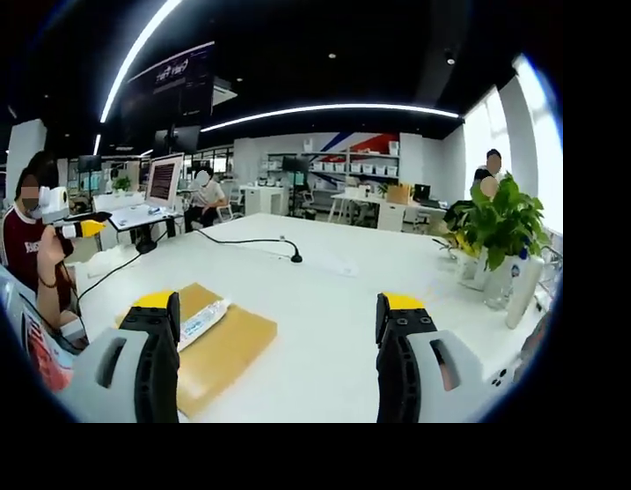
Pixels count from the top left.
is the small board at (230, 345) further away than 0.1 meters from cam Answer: Yes.
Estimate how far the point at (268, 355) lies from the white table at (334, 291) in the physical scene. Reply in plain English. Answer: The distance is about 0.240 meters.
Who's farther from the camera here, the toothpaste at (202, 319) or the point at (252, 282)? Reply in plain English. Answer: Looks like the point at (252, 282).
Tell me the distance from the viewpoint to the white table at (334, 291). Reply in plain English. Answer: That's 0.409 meters.
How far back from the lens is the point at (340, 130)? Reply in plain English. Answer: Roughly 4.866 meters.
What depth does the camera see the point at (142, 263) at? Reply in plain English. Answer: 0.454 meters, roughly.
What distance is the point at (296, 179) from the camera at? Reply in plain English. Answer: 4.134 meters, roughly.
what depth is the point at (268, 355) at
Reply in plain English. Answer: Looks like 0.225 meters.
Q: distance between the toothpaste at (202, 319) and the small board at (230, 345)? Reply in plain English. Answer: Around 0.063 meters.
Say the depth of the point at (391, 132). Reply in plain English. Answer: 4.090 meters.
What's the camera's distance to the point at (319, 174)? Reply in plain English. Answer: It's 5.254 meters away.
